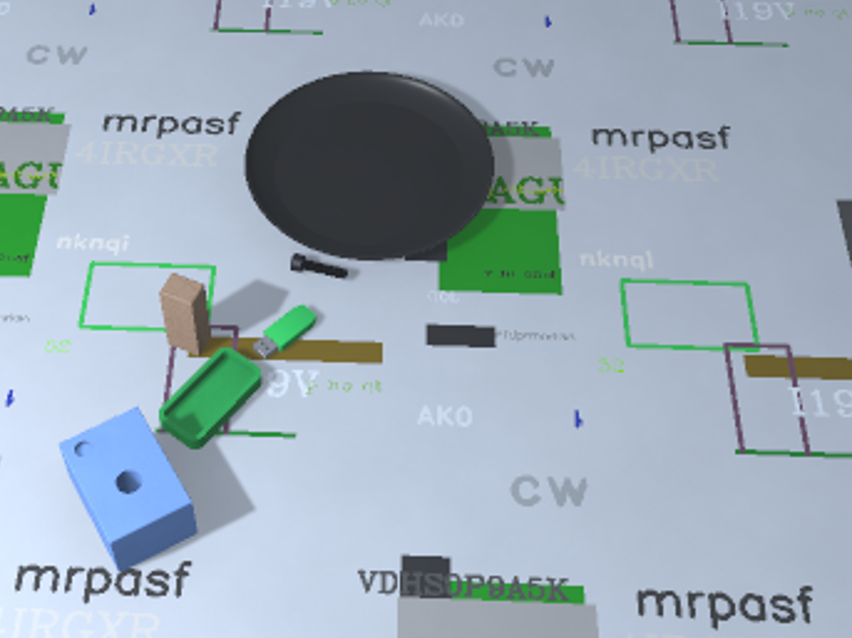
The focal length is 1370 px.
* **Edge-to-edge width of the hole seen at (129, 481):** 1.5 centimeters
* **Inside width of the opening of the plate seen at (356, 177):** 17.5 centimeters
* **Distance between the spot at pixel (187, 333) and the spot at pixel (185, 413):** 5.1 centimeters
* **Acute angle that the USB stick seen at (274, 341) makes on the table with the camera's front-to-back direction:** 39 degrees
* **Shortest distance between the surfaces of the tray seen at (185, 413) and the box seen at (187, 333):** 1.2 centimeters
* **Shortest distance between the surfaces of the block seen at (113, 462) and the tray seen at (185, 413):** 1.3 centimeters
